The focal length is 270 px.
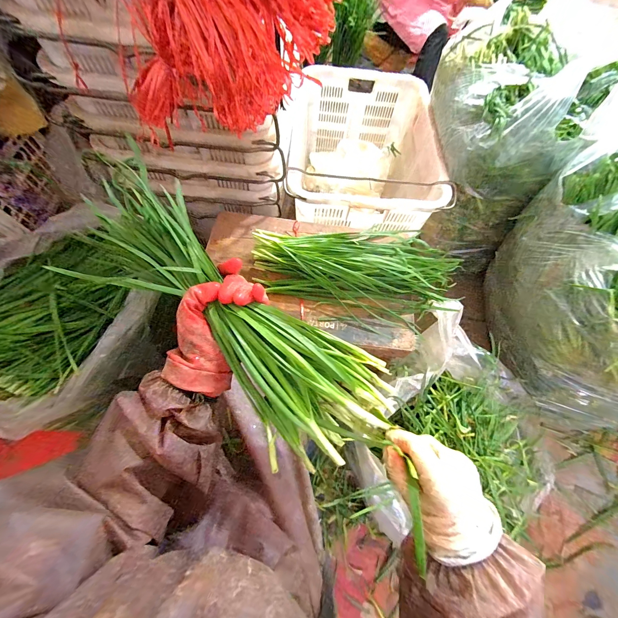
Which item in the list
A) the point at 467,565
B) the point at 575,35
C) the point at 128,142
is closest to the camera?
the point at 467,565

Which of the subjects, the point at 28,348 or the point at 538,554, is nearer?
the point at 28,348

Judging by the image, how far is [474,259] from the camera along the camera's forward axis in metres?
1.027

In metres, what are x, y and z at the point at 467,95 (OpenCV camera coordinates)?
(0.449, -0.603, 0.772)

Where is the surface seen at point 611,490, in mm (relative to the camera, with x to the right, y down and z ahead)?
(901, 541, 813)

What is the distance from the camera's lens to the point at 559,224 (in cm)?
65.9

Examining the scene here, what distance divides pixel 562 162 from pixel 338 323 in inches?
27.45

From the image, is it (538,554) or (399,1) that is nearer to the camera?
(538,554)

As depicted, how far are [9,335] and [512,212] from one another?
1.323m

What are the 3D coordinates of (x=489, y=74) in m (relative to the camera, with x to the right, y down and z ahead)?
(0.505, -0.657, 0.764)

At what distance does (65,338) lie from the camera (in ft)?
1.973

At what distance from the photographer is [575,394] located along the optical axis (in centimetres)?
69.3

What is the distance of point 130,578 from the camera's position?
0.626 feet

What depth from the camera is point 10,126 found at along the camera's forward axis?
2.121 ft

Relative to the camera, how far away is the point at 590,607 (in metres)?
0.713

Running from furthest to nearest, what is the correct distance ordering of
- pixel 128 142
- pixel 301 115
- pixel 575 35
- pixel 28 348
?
1. pixel 575 35
2. pixel 301 115
3. pixel 128 142
4. pixel 28 348

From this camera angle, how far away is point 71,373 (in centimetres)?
58.3

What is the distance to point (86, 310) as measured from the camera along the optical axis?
643 mm

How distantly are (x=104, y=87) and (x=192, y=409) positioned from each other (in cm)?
71.4

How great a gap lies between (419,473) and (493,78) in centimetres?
102.3

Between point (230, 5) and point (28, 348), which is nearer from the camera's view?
point (230, 5)

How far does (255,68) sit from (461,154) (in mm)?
651

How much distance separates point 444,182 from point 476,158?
9.8 centimetres
